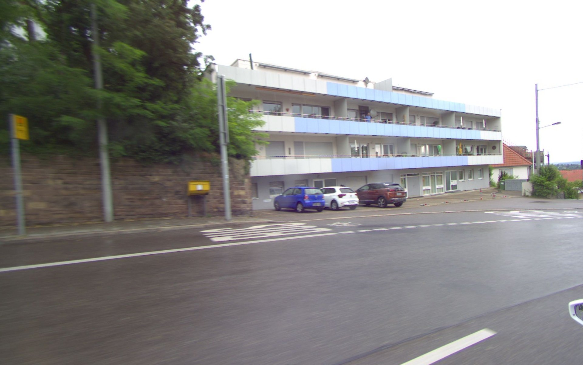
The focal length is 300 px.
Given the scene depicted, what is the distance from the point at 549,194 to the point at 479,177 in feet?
34.6

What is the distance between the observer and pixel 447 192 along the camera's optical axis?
31.6m

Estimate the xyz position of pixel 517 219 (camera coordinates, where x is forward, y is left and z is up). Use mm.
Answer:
(12623, -9463, -1410)

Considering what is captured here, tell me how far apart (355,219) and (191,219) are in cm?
633

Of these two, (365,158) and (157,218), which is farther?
(365,158)

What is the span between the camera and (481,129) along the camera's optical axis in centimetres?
3828

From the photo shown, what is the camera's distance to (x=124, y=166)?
11563 millimetres

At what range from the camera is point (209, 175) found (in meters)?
13.4

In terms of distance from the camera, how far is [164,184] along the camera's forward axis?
12.3 metres

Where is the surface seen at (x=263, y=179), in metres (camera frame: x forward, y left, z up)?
(20.87, 2.12, 0.34)

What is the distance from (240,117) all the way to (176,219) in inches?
260

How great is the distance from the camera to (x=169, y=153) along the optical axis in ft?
40.8

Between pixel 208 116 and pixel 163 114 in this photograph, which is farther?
pixel 208 116

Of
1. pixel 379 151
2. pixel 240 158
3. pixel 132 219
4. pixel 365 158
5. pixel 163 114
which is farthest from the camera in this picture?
pixel 379 151

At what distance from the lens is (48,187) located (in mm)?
10258

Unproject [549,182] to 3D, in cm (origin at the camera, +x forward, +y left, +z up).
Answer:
(2672, -2284, 19)

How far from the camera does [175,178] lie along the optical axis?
41.2 ft

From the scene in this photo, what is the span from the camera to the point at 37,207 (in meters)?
10.1

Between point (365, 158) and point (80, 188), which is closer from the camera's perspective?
point (80, 188)

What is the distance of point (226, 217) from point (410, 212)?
879cm

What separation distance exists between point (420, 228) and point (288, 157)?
13.4 m

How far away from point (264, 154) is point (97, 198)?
11.5 metres

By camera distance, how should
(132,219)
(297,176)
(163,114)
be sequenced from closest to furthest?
(132,219), (163,114), (297,176)
